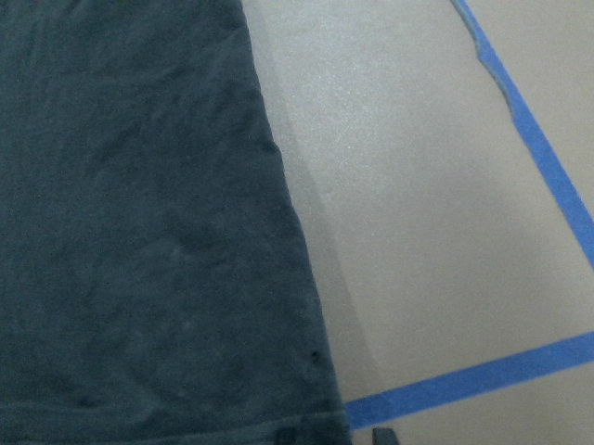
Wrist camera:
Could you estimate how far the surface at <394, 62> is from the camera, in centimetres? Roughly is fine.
About 22 centimetres.
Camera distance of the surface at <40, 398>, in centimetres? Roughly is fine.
17 centimetres from the camera.
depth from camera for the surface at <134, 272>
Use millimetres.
Roughly 188 millimetres from the viewpoint.
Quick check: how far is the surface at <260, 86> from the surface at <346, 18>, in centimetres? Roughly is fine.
Roughly 6 centimetres.
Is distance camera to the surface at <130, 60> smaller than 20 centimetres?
No
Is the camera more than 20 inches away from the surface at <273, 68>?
No
